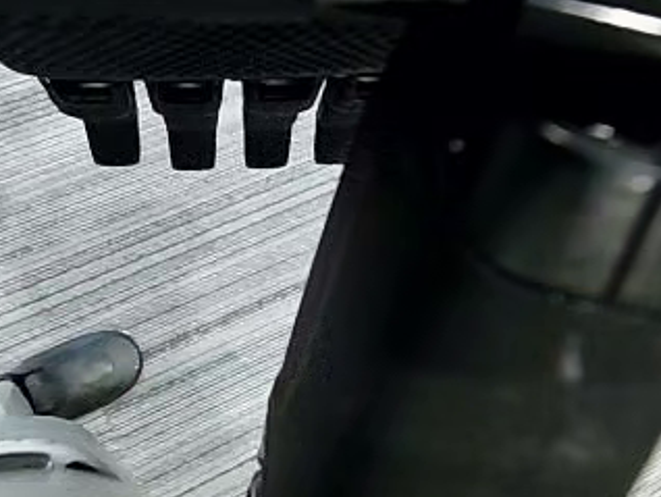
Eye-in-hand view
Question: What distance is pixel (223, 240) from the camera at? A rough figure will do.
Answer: Roughly 62 centimeters from the viewpoint.

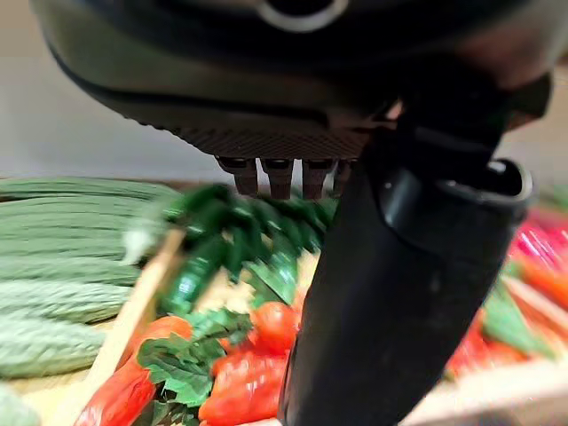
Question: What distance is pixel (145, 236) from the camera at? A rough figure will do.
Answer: Roughly 29 centimeters from the viewpoint.

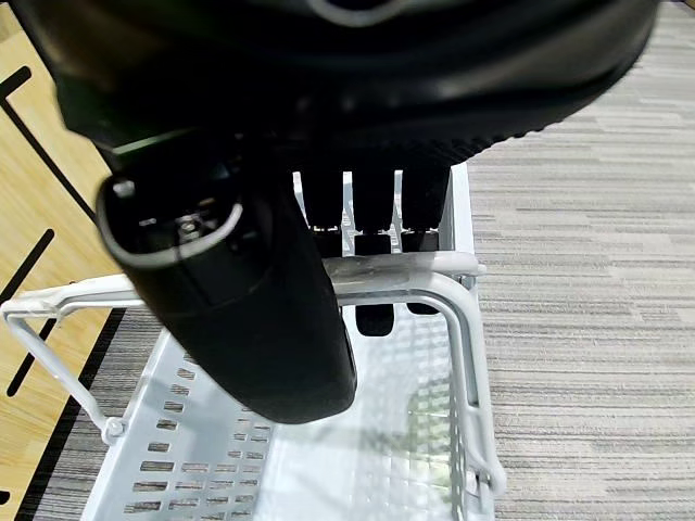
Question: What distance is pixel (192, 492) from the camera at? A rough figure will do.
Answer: Roughly 28 centimeters from the viewpoint.

